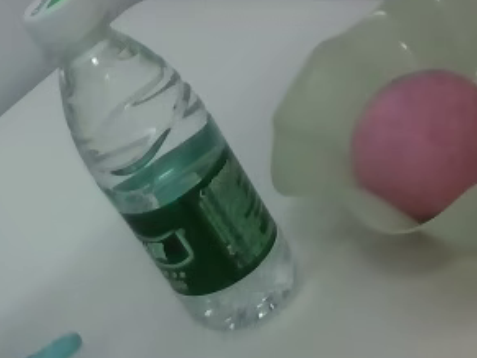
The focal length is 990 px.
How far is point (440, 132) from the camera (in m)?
0.424
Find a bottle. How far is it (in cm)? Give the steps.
Position in the image: (177, 201)
Opposite edges: (101, 190), (212, 119)
Size in pixels = sqrt((212 - 101)**2 + (190 - 119)**2) = 132 px
True size ~ 5.8 cm
Depth = focal length * true size / size in pixels = 990 * 5.8 / 132 = 43.5 cm
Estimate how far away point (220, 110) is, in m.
0.665
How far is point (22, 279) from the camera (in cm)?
63.5
